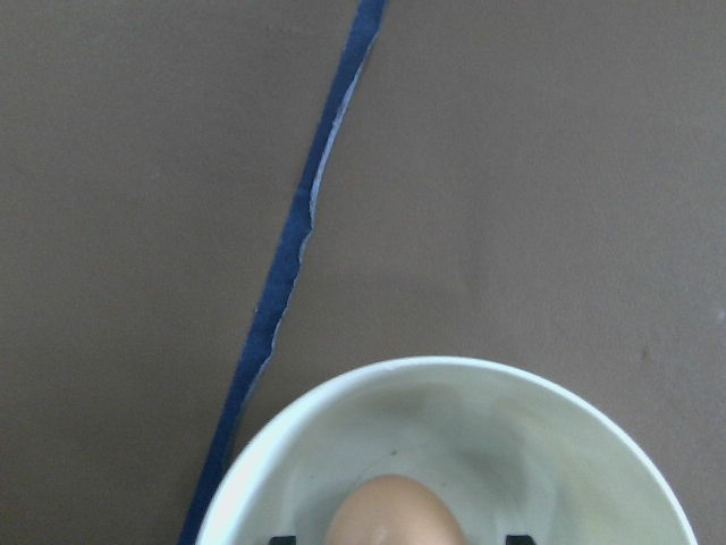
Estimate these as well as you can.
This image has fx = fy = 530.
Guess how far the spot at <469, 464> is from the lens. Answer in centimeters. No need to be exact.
~17 cm
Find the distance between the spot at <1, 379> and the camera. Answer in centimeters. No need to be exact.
~18 cm
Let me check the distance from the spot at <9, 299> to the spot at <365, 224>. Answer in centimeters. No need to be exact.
~13 cm
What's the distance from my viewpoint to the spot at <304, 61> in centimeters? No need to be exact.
~19 cm
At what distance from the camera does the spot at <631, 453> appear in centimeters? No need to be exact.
~14 cm
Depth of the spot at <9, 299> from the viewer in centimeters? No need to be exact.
~19 cm
